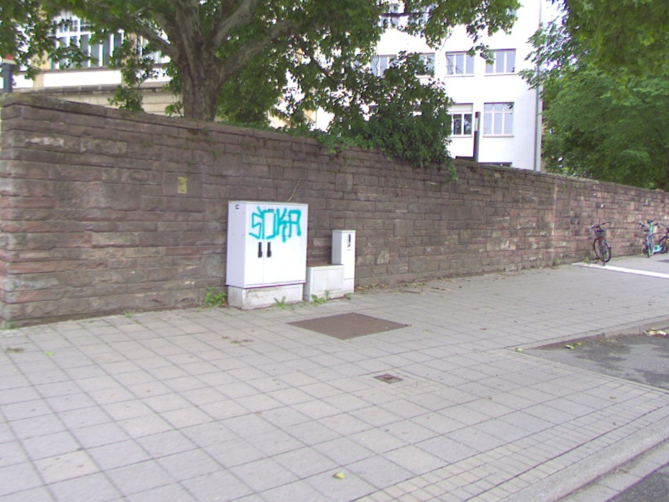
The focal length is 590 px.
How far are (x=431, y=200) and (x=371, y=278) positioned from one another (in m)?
2.21

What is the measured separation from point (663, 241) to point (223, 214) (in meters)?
21.5

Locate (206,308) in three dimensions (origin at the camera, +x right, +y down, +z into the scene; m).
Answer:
(-1.59, 0.70, 7.27)

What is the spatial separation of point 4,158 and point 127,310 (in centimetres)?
211

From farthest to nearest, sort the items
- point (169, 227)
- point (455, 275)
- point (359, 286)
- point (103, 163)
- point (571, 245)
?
point (571, 245)
point (455, 275)
point (359, 286)
point (169, 227)
point (103, 163)

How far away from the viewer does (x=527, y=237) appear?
1471 centimetres

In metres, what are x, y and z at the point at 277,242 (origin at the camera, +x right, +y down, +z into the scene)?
(-0.77, -0.10, 7.88)

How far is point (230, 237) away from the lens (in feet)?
25.2

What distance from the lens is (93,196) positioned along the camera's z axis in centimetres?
631

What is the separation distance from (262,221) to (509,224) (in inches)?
311

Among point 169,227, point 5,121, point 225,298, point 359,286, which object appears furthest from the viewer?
point 359,286

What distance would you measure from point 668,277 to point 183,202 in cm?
1199

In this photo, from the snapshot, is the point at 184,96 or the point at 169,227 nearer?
the point at 169,227

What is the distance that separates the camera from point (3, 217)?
19.0ft

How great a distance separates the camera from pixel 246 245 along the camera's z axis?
7513 millimetres

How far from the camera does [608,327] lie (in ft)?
26.3

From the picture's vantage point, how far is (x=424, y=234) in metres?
11.4

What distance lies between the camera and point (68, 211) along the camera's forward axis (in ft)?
20.0

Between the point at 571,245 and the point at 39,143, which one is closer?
the point at 39,143

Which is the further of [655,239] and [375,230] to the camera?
[655,239]

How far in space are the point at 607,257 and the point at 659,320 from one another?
10128mm

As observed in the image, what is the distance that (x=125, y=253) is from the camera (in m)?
6.69

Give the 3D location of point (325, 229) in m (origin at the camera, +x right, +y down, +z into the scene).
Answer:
(-0.15, -0.33, 9.26)
